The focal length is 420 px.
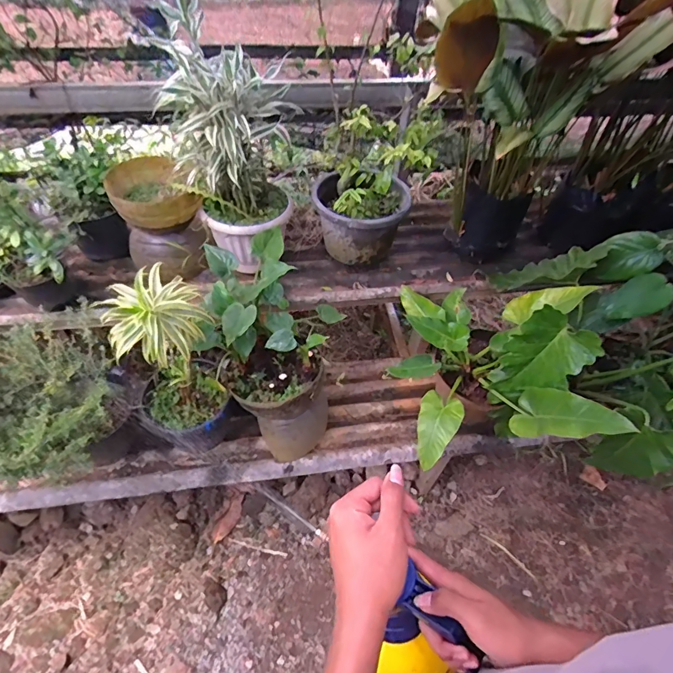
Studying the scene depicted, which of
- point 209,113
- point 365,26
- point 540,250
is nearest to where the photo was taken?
point 209,113

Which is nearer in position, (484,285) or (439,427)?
(439,427)

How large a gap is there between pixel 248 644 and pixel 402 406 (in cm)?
82.4

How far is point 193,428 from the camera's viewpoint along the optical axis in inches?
41.23

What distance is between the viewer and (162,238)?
3.800ft

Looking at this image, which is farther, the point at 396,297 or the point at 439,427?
the point at 396,297

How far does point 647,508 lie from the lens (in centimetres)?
151.5

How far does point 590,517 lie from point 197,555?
134.8 cm

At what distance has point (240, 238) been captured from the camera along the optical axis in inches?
45.49

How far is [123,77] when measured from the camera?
1351mm

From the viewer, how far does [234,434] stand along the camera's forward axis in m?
1.282

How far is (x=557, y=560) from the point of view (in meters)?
1.388

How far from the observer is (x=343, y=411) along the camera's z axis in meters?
1.319

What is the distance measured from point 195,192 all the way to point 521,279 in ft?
3.012

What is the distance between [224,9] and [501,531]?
189.3cm

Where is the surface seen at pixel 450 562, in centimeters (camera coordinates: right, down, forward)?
(36.8, 73.2, 136.1)

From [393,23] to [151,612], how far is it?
2190 millimetres

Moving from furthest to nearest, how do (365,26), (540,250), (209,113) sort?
(540,250)
(365,26)
(209,113)

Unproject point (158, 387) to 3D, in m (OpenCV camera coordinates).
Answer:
(-0.481, 0.138, 1.137)

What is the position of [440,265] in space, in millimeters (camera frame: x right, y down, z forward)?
(332, -227, 1339)

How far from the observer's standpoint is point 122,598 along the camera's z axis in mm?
1275

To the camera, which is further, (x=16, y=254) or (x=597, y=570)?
(x=597, y=570)

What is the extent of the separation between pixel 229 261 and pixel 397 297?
498 millimetres
